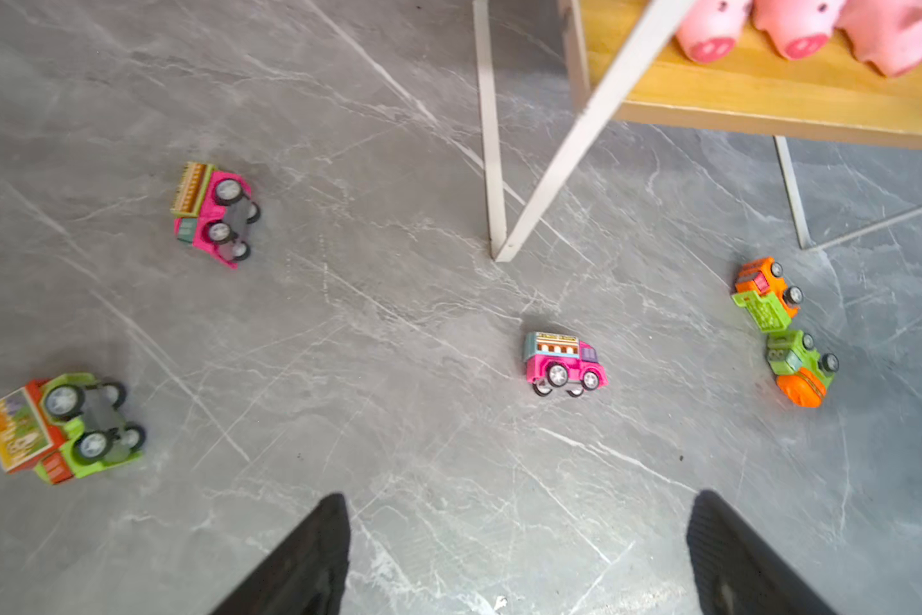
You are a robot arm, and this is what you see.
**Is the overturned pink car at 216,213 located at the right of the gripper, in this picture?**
No

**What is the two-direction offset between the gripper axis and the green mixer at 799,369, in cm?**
Aligning the claw with the green mixer at 799,369 in the gripper's frame takes 20.8 cm right and 11.6 cm down.

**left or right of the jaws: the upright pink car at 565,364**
My answer: right.

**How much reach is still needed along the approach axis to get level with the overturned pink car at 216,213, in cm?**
That'd be 15.9 cm.

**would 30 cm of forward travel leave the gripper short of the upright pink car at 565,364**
No

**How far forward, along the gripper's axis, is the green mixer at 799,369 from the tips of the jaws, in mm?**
About 191 mm along the axis.

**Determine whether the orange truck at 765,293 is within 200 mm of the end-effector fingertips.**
No

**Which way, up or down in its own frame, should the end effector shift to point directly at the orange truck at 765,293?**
In the gripper's own frame, pointing straight at the orange truck at 765,293 requires the gripper to move down.

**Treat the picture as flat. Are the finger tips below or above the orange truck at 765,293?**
The finger tips appear below the orange truck at 765,293 in the picture.

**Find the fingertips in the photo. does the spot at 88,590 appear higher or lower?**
The spot at 88,590 is lower in the photo.

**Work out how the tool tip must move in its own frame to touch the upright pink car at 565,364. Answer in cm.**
The gripper should go 2.8 cm right, 7.9 cm down and 15.2 cm forward.

